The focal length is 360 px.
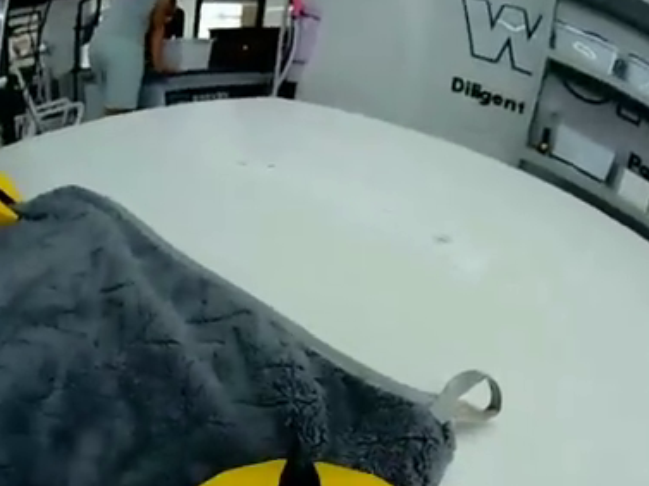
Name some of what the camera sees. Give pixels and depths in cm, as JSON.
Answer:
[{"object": "white table", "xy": [546, 299], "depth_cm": 26.0}, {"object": "towel", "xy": [64, 385], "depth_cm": 10.8}]

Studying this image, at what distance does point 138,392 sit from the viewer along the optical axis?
116 mm

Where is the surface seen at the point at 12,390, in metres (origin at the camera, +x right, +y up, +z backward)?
(-0.124, -0.054, -0.096)

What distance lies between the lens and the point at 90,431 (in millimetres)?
96

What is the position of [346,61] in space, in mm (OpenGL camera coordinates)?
(184, 1311, -2386)

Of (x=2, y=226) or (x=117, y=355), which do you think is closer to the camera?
(x=117, y=355)

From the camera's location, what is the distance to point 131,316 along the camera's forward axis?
0.145 meters

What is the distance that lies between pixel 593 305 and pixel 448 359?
0.670ft

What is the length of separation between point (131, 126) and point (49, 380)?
0.588m

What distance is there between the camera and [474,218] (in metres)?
0.387

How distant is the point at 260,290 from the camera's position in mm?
209

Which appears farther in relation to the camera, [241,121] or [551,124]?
[551,124]

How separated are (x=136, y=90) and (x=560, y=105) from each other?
248.3cm

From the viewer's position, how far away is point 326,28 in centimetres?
232.2

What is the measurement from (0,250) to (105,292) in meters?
0.111

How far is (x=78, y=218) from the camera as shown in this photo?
8.49 inches

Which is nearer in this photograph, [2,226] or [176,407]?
[176,407]

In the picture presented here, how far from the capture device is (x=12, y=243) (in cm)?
18.2
